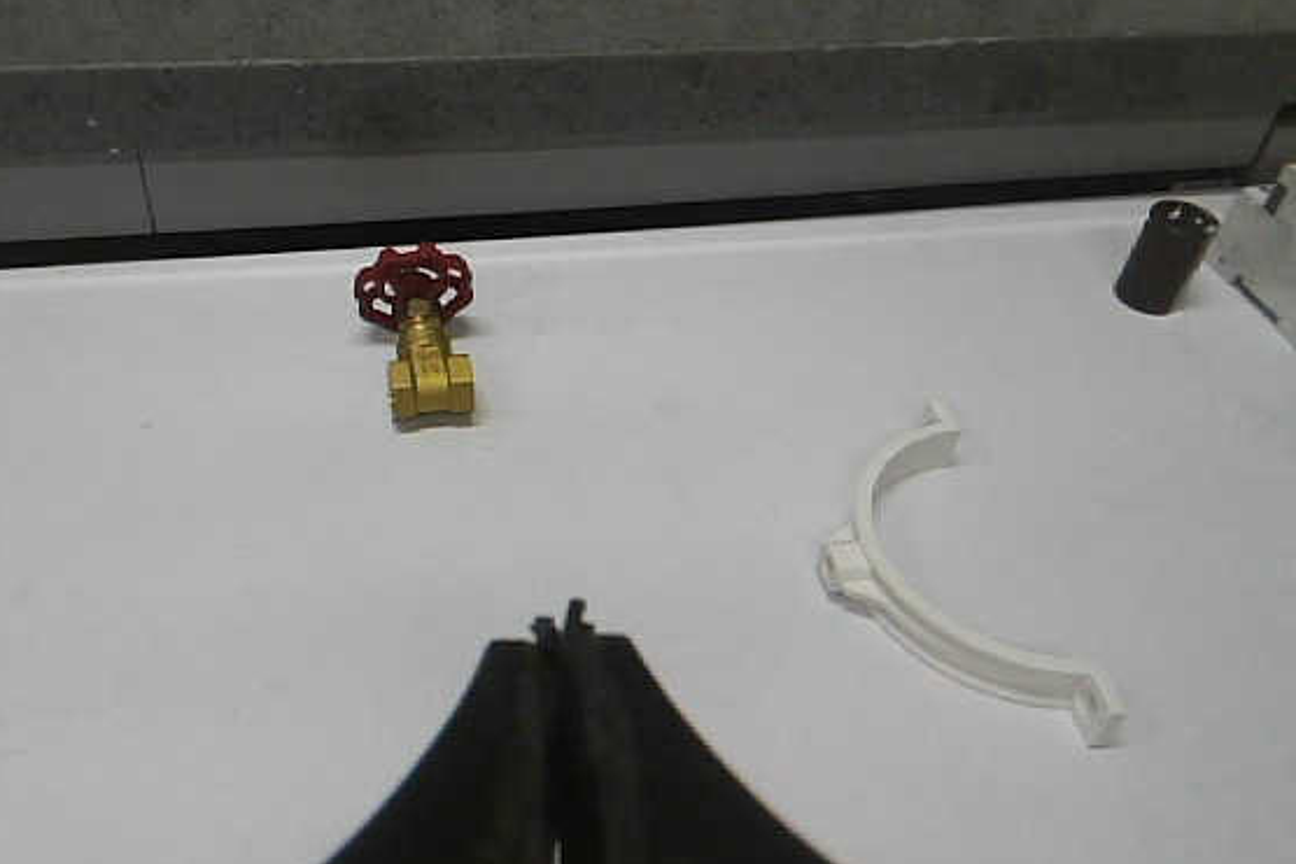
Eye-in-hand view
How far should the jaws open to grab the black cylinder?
2.8 cm
